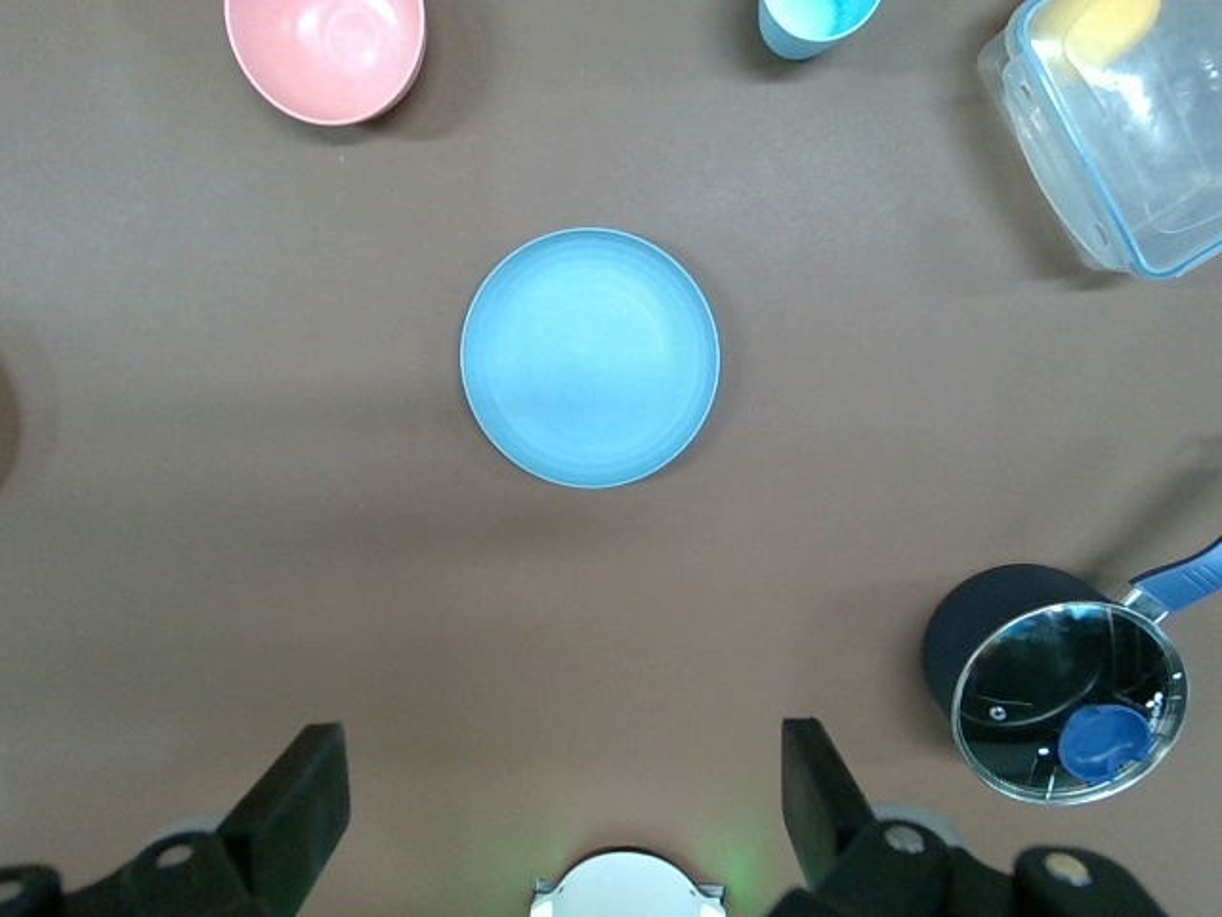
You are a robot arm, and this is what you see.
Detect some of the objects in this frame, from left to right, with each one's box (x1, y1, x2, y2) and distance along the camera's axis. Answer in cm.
- pink bowl: [225, 0, 426, 126], 54.2 cm
- blue plate: [460, 229, 720, 487], 59.0 cm
- clear plastic container: [980, 0, 1222, 279], 47.6 cm

